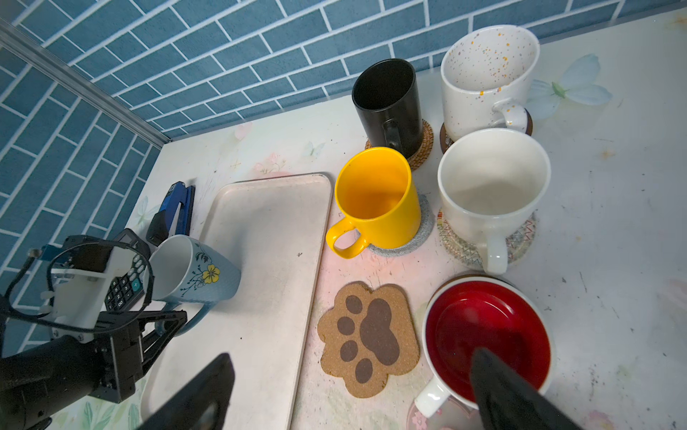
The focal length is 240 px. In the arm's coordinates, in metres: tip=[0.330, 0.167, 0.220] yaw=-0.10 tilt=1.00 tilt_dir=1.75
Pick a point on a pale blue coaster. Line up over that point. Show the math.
Pale blue coaster: pixel (425, 223)
Going straight down, the gripper lands at: (420, 359)
Offset right in the picture: about 0.028 m
Offset up in the picture: about 0.145 m
Picture right, in the arm's axes = (cos(yaw), sin(yaw)) = (cos(-0.10), sin(-0.10)) = (0.995, -0.100)
Picture up, in the arm's axes = (-sin(yaw), cos(yaw)) = (0.100, 0.995)
Move = offset right * picture right + offset up * picture up = 0.028 * (0.995, -0.100) + 0.145 * (0.100, 0.995) = (0.042, 0.141) m
Target = tip + move = (0.330, 0.167) + (0.042, 0.141) = (0.372, 0.308) m
Length of the move = sqrt(0.042^2 + 0.141^2) = 0.147 m
Lined up to begin with (within 0.02 m)? 0.147 >= 0.02, so no
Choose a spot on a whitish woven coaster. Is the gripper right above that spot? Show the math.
Whitish woven coaster: pixel (522, 238)
Going straight down, the gripper lands at: (420, 359)
Offset right in the picture: about 0.126 m
Offset up in the picture: about 0.110 m
Picture right, in the arm's axes = (cos(yaw), sin(yaw)) = (cos(-0.10), sin(-0.10)) = (0.995, -0.100)
Picture up, in the arm's axes = (-sin(yaw), cos(yaw)) = (0.100, 0.995)
Move = offset right * picture right + offset up * picture up = 0.126 * (0.995, -0.100) + 0.110 * (0.100, 0.995) = (0.136, 0.097) m
Target = tip + move = (0.330, 0.167) + (0.136, 0.097) = (0.466, 0.264) m
Length of the move = sqrt(0.136^2 + 0.097^2) = 0.167 m
Lined up (within 0.02 m)? 0.167 >= 0.02, so no
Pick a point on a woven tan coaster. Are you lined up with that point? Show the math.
Woven tan coaster: pixel (425, 143)
Going straight down, the gripper lands at: (420, 359)
Offset right in the picture: about 0.046 m
Offset up in the picture: about 0.266 m
Picture right, in the arm's axes = (cos(yaw), sin(yaw)) = (cos(-0.10), sin(-0.10)) = (0.995, -0.100)
Picture up, in the arm's axes = (-sin(yaw), cos(yaw)) = (0.100, 0.995)
Move = offset right * picture right + offset up * picture up = 0.046 * (0.995, -0.100) + 0.266 * (0.100, 0.995) = (0.072, 0.260) m
Target = tip + move = (0.330, 0.167) + (0.072, 0.260) = (0.402, 0.427) m
Length of the move = sqrt(0.072^2 + 0.260^2) = 0.270 m
Lined up (within 0.02 m)? 0.270 >= 0.02, so no
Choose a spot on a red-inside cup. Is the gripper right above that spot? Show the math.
Red-inside cup: pixel (486, 328)
Going straight down, the gripper lands at: (420, 359)
Offset right in the picture: about 0.070 m
Offset up in the picture: about 0.026 m
Picture right, in the arm's axes = (cos(yaw), sin(yaw)) = (cos(-0.10), sin(-0.10)) = (0.995, -0.100)
Picture up, in the arm's axes = (-sin(yaw), cos(yaw)) = (0.100, 0.995)
Move = offset right * picture right + offset up * picture up = 0.070 * (0.995, -0.100) + 0.026 * (0.100, 0.995) = (0.072, 0.019) m
Target = tip + move = (0.330, 0.167) + (0.072, 0.019) = (0.402, 0.186) m
Length of the move = sqrt(0.072^2 + 0.019^2) = 0.074 m
Lined up (within 0.02 m)? 0.074 >= 0.02, so no
